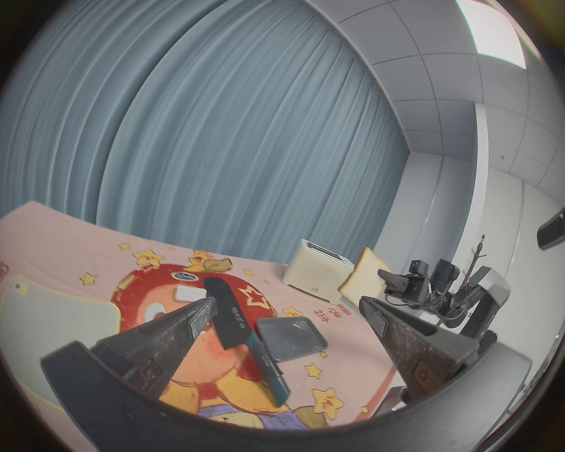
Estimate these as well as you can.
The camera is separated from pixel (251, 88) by 29.5in.
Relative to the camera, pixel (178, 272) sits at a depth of 13.1in.
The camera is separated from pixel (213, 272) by 16.0in.
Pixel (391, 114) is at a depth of 61.7in.
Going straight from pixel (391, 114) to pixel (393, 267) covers 90.5in.
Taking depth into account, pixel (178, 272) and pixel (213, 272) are 4.0in apart.
